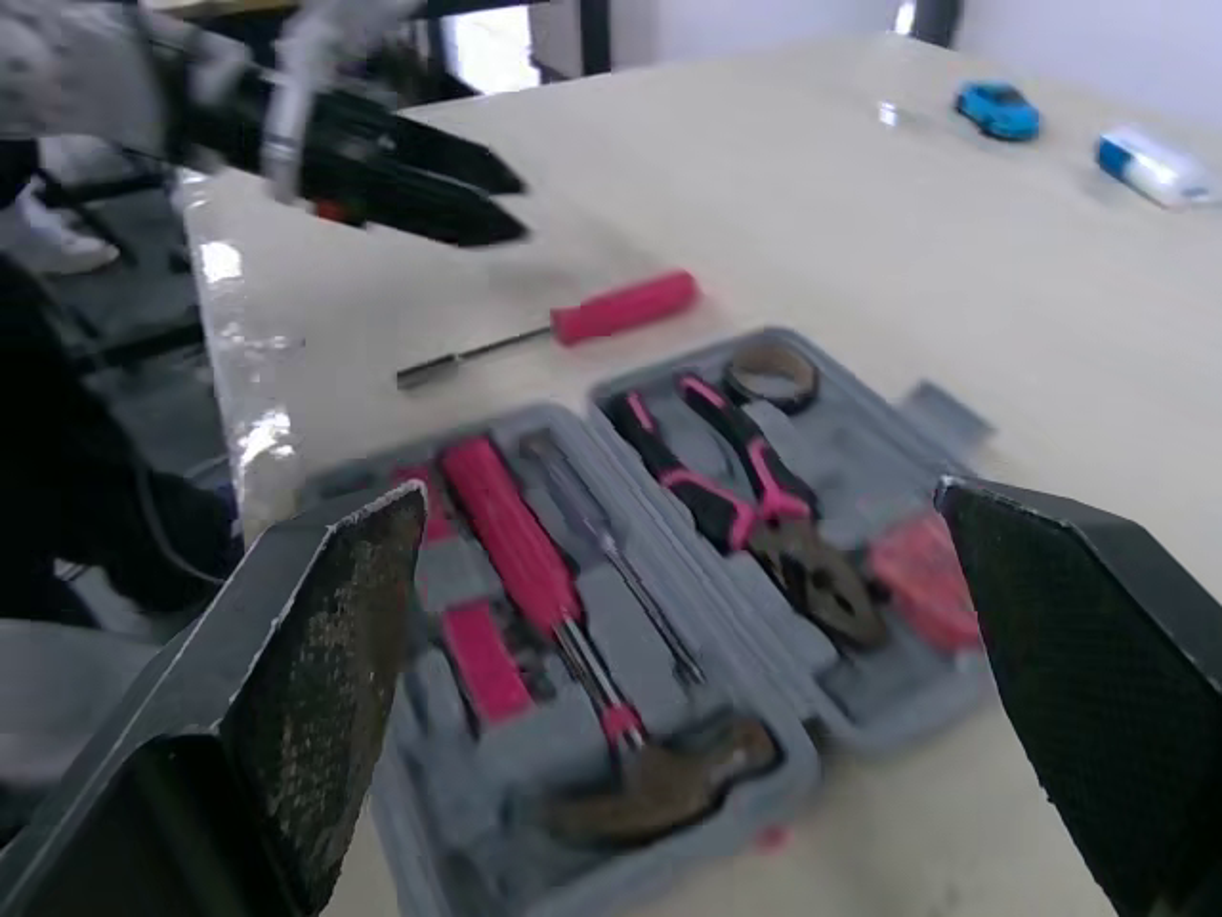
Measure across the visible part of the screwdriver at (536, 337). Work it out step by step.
True size ≈ 17.0 cm
Opposite edges: (398, 382), (698, 285)
Size in pixels = √((698 - 398)² + (382 - 285)²) = 315 px
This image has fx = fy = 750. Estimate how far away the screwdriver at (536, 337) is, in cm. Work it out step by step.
Depth = focal length × true size / size in pixels = 750 × 17.0 / 315 = 40.5 cm
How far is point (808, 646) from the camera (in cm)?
24.3
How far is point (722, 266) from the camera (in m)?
0.462
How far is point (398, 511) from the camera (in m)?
0.088
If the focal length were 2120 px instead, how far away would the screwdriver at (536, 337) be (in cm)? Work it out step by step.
Depth = focal length × true size / size in pixels = 2120 × 17.0 / 315 = 114.4 cm
